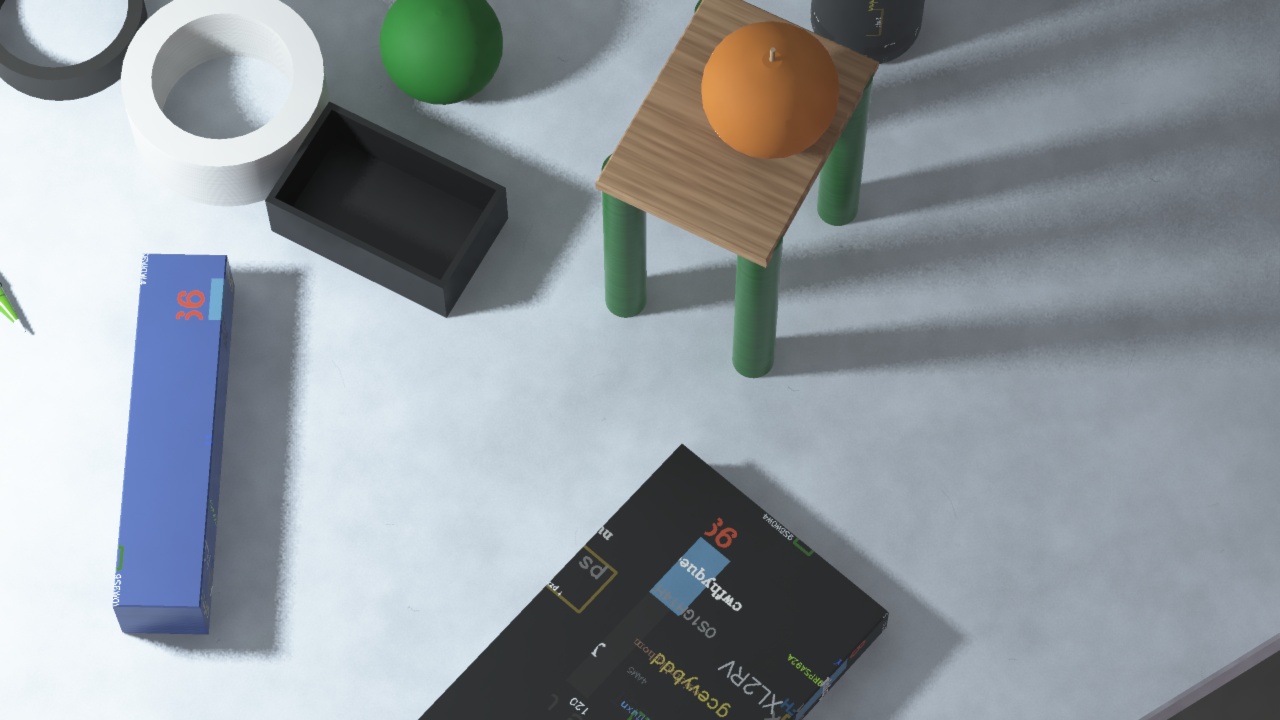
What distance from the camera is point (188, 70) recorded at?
2.06 meters

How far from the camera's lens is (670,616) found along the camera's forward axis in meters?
1.91

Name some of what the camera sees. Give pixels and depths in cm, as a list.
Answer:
- ball (441,48): 199.5 cm
- tray (387,209): 202.2 cm

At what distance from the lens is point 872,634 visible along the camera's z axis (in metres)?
1.91

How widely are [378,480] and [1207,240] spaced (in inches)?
18.19

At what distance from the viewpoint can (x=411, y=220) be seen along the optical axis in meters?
2.02

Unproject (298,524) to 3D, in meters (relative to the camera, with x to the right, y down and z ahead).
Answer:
(-0.177, 0.085, 1.952)

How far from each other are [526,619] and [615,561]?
55mm

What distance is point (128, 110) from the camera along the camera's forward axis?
1996 millimetres

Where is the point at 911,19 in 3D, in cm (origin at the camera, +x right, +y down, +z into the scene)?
(14.6, -18.3, 202.5)

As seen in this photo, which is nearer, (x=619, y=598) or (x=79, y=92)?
(x=619, y=598)

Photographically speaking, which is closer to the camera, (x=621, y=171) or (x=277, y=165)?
(x=621, y=171)

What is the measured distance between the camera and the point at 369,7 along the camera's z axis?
2075 mm

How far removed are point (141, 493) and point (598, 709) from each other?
0.847ft

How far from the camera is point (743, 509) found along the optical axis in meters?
1.93

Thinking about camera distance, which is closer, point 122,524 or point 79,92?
point 122,524

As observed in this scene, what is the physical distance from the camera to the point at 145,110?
6.547 feet

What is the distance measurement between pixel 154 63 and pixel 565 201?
0.23 meters
